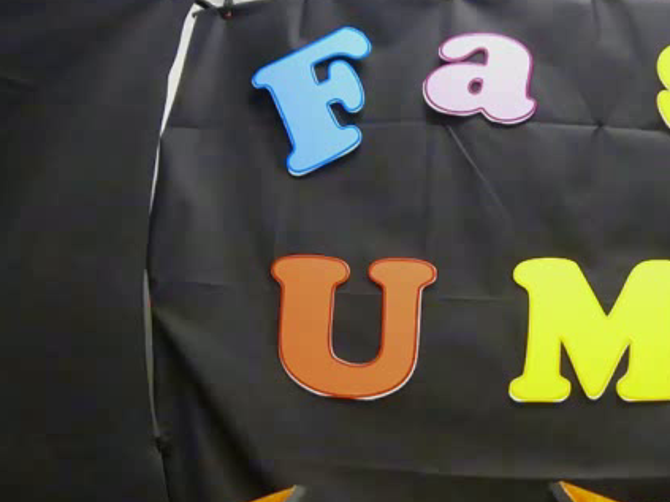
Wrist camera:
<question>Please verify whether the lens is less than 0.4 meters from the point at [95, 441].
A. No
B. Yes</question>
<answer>A</answer>
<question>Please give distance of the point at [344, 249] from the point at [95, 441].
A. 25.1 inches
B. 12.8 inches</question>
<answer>A</answer>
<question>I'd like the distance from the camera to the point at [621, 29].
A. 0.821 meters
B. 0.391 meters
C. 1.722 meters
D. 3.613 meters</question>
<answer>A</answer>
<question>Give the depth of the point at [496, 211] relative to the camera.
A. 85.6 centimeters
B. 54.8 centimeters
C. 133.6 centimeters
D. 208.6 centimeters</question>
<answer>A</answer>
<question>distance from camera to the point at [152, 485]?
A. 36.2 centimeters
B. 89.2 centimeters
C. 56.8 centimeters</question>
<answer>B</answer>
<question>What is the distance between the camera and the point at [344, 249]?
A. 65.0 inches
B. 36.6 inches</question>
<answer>B</answer>
